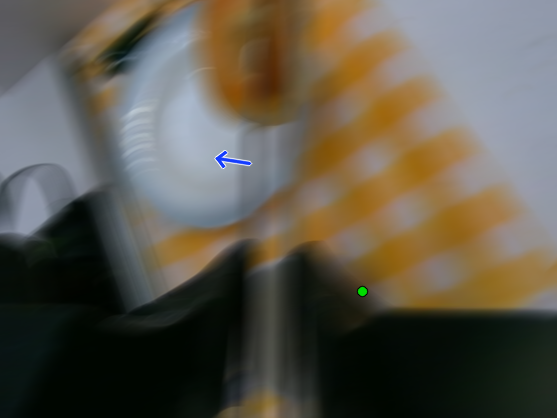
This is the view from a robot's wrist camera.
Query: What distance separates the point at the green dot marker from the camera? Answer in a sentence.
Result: In camera coordinates, the point at the green dot marker has a depth of 27.3 cm.
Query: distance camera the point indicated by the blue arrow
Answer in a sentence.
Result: Relative to the camera, the point indicated by the blue arrow sits at a depth of 32.2 cm.
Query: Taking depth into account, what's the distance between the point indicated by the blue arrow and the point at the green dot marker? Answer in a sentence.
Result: The point indicated by the blue arrow and the point at the green dot marker are 17.7 cm apart.
